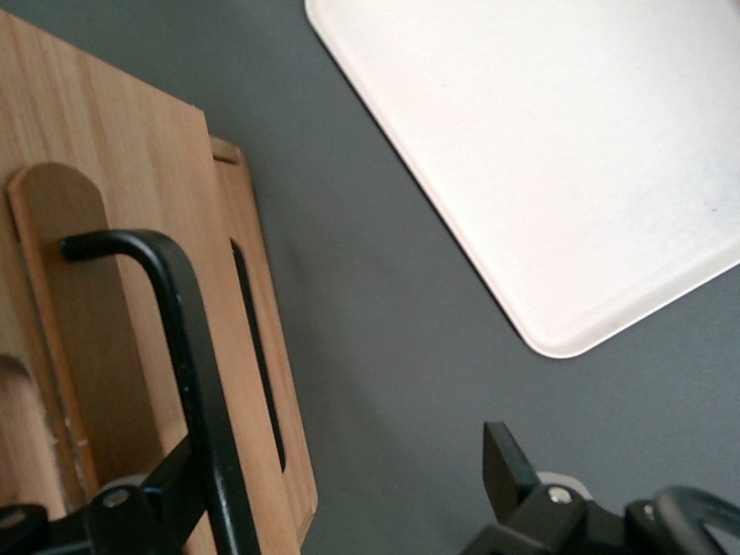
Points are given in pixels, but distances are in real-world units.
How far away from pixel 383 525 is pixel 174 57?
1.557 feet

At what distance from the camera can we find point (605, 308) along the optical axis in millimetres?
370

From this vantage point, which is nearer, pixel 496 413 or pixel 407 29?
pixel 407 29

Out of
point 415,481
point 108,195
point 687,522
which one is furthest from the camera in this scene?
point 415,481

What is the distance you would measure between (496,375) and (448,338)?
0.177 feet

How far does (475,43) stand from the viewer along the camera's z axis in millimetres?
354

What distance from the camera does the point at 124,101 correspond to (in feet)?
0.586

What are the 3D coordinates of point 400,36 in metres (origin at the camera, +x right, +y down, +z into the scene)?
(0.020, -0.197, 0.361)

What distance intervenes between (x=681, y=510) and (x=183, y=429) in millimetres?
157

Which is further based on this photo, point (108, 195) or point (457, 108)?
point (457, 108)

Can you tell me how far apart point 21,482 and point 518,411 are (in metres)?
0.361

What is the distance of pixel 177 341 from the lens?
12.0 centimetres

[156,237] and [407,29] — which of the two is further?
[407,29]

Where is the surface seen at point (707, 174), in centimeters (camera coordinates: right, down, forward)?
(25.9, -8.1, 34.4)

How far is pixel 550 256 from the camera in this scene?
36.9cm

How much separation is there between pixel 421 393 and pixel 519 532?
329 millimetres

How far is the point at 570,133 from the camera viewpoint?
354mm

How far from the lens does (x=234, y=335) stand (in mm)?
224

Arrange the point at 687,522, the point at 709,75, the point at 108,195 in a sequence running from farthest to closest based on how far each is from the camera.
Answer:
the point at 709,75 → the point at 108,195 → the point at 687,522

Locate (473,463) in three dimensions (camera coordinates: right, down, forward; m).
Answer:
(0.090, 0.170, 0.407)

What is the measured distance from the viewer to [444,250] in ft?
1.256

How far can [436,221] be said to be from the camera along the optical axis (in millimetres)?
380

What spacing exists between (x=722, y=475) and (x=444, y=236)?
31.3 cm
